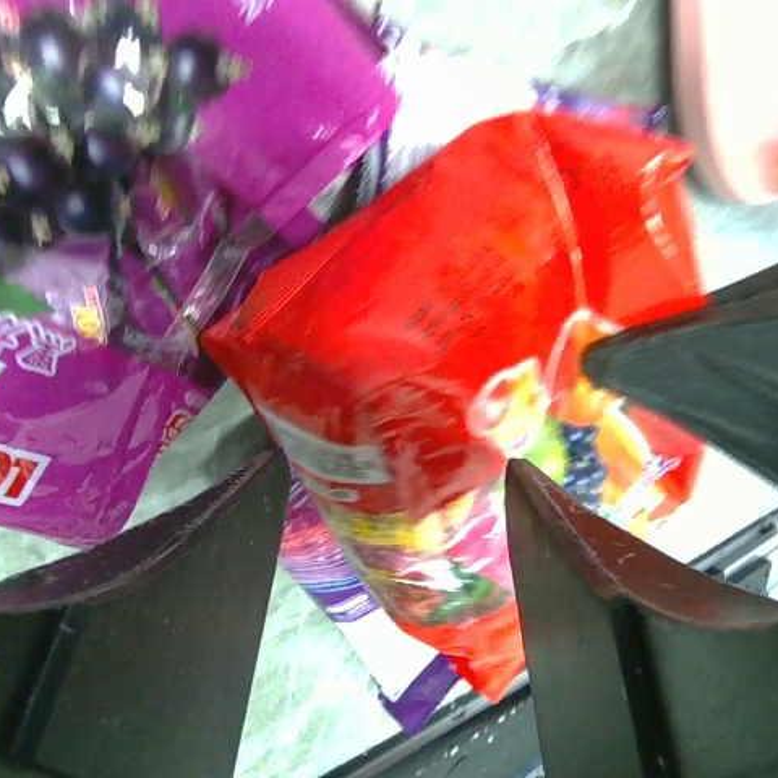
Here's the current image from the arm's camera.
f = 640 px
Operator: Should the purple bag at pixel (51, 373) go left or right if it is to be horizontally centred in this photo?
Robot: right
Operator: As the image shows it, is the red bag at pixel (438, 324) left or right of the purple bag at pixel (51, 373)?
Robot: right
Operator: If the gripper travels 2 in the way it's pointing, do its fingertips stop short of the point level with the red bag at pixel (438, 324)? Return a boolean.
Robot: False
